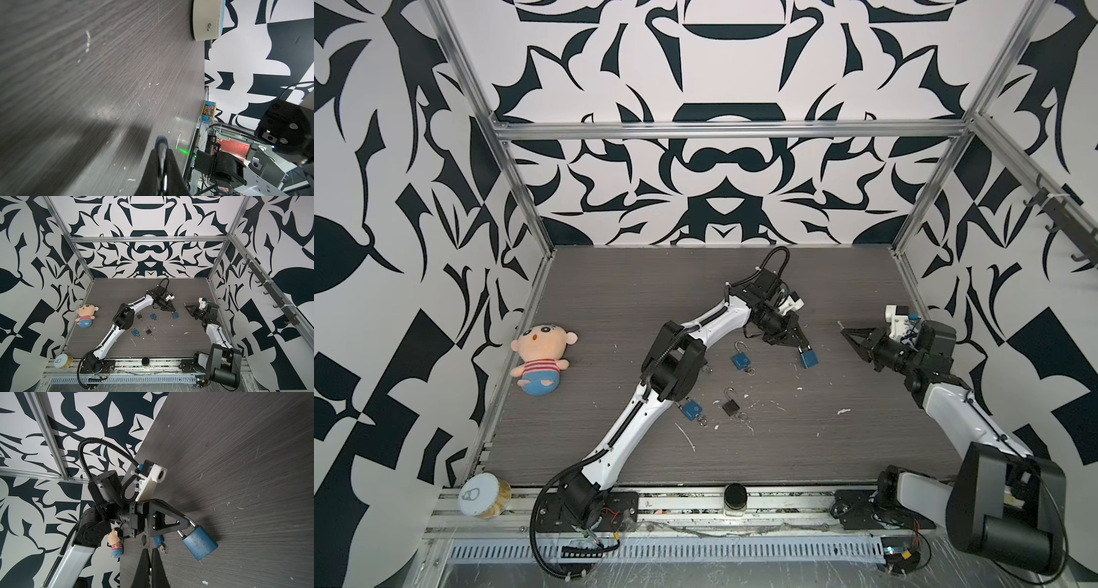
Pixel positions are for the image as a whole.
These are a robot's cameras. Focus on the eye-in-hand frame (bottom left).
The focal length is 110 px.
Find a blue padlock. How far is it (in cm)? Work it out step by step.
Pixel: (199, 543)
Edges: (185, 545), (204, 529)
Size in the image = √((204 - 185)² + (545 - 529)²) = 25 px
Actual size ≈ 4.4 cm
Depth = focal length × actual size / size in the image = 110 × 4.4 / 25 = 19.4 cm
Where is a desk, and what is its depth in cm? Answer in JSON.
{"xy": [238, 459], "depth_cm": 17.2}
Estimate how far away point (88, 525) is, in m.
0.250
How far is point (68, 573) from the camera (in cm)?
26.9
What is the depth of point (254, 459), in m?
0.155
